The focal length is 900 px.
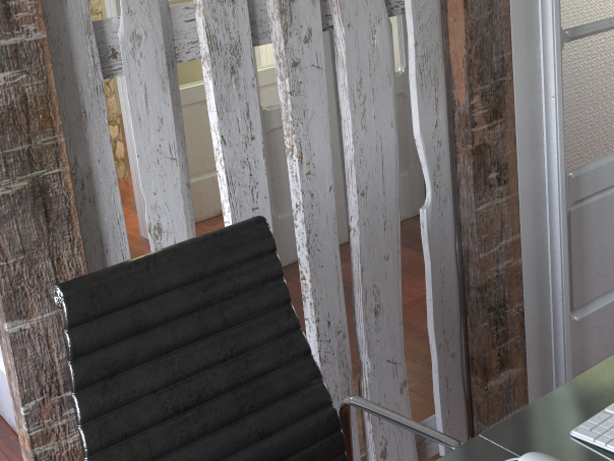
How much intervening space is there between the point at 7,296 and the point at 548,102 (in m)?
1.58

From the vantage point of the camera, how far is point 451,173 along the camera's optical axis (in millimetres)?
2444

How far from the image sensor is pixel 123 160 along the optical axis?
572 centimetres

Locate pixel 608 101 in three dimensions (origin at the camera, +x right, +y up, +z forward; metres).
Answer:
(0.93, 0.40, 2.83)

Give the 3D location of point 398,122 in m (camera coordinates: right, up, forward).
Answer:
(0.45, 0.53, 4.39)

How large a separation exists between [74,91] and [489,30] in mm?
1150

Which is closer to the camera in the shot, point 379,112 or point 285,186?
point 379,112

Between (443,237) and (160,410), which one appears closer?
(160,410)

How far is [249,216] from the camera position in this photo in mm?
2049

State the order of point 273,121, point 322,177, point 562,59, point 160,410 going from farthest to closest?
point 273,121, point 562,59, point 322,177, point 160,410

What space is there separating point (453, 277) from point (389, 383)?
0.34 metres

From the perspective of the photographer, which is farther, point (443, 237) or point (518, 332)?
point (518, 332)

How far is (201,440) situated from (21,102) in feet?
2.24

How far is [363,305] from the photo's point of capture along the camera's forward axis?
233cm

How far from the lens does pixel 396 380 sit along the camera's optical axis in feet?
8.10

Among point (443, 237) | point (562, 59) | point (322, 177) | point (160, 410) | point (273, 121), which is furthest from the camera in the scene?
point (273, 121)

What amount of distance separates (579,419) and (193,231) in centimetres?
88

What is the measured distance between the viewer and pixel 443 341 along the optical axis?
8.38 ft

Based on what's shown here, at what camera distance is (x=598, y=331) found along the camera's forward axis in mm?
3016

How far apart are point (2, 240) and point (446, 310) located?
4.29 ft

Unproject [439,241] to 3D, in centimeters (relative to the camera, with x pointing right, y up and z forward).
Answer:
(35, -3, 246)

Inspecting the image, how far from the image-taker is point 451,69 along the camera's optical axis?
2361mm

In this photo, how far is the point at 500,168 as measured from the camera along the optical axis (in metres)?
2.48
